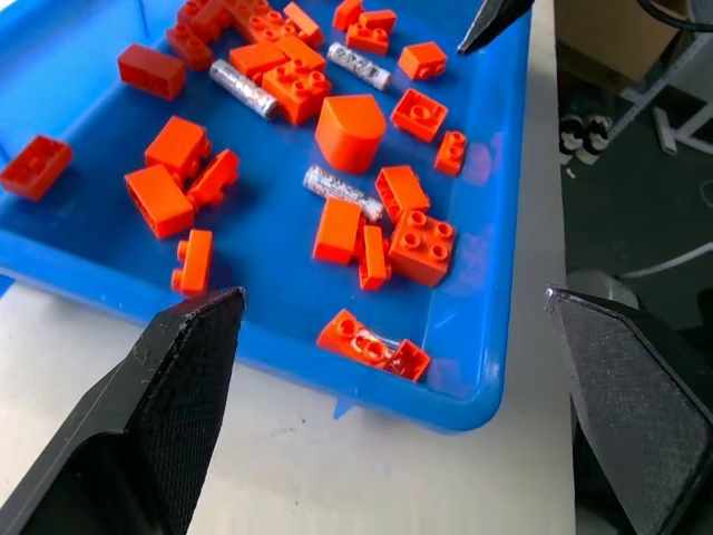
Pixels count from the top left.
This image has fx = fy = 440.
camera depth of pixel (137, 347): 69 mm
pixel (656, 399) → pixel (511, 120) length: 202 mm
distance from camera to pixel (137, 354): 67 mm
straight-line distance pixel (130, 97) to pixel (111, 79): 13 mm
true distance pixel (137, 347) to pixel (137, 354): 2 mm
